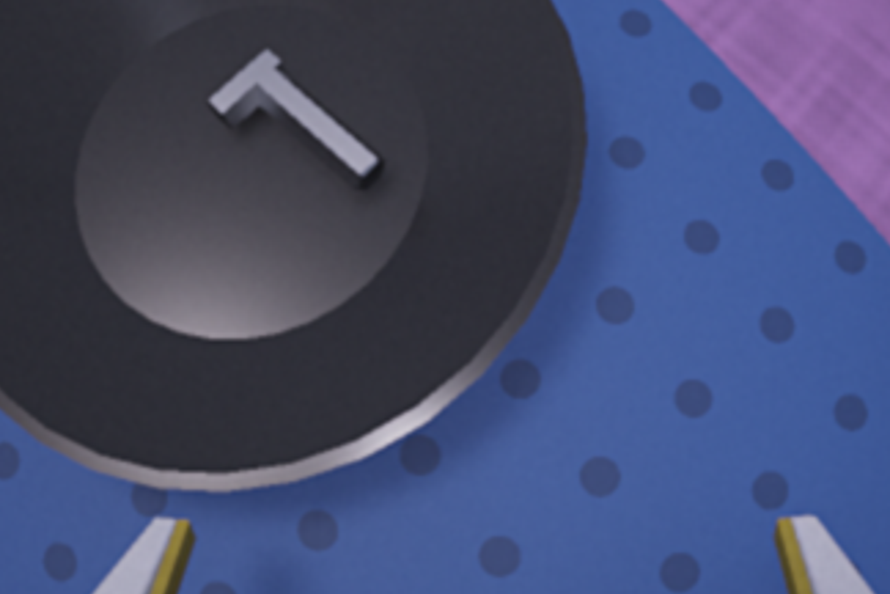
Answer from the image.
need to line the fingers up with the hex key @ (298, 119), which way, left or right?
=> left
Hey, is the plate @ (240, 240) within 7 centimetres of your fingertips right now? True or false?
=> False.
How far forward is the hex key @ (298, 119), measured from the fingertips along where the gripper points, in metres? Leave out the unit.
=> 0.080
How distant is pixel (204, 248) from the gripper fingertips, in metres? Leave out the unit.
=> 0.090
